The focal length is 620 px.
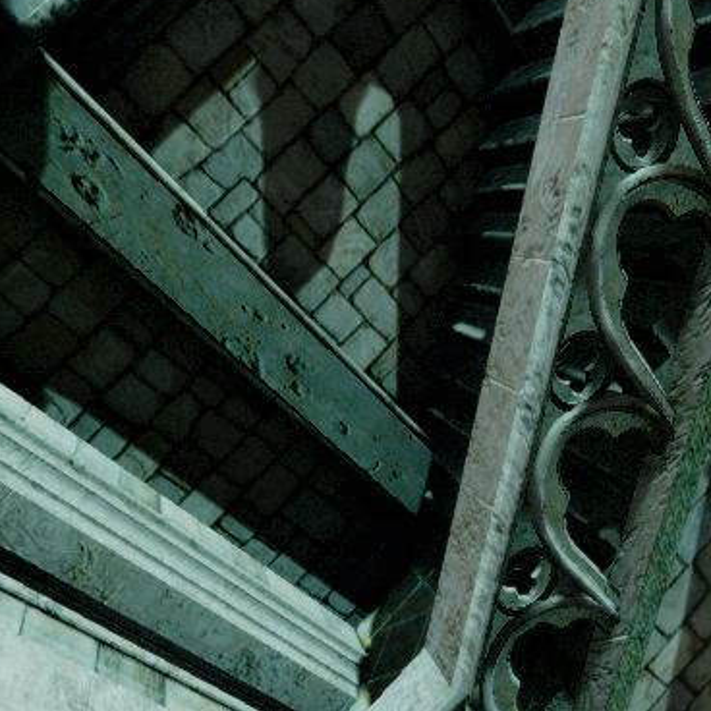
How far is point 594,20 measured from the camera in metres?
2.48

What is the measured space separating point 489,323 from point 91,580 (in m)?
3.31

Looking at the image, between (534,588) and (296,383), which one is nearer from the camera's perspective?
(534,588)

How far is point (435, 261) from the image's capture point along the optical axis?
209 inches

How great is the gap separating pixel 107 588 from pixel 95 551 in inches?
10.8

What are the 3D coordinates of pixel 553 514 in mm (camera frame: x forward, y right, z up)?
(2993, 1015, -815)

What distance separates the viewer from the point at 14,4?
4004 millimetres

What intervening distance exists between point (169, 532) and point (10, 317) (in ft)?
5.86

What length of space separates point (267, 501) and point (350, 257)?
2.16m

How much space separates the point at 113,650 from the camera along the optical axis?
9.09 feet

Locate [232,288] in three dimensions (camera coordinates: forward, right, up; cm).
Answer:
(465, -85, 46)

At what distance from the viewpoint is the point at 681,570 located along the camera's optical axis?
349 cm

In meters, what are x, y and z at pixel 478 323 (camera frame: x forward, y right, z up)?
(5.00, 1.02, 0.25)

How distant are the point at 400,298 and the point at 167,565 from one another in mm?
2728

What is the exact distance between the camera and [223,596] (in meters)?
4.49

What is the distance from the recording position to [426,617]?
500 cm

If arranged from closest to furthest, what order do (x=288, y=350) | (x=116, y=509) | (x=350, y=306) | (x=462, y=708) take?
(x=462, y=708) < (x=116, y=509) < (x=288, y=350) < (x=350, y=306)

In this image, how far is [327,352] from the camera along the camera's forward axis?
4.95 meters

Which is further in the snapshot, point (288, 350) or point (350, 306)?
point (350, 306)

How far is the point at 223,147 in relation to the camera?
4.68 metres

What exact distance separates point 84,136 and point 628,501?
13.0ft

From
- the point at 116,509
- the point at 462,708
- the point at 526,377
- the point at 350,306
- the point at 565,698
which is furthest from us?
the point at 350,306

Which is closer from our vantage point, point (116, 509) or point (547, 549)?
point (547, 549)
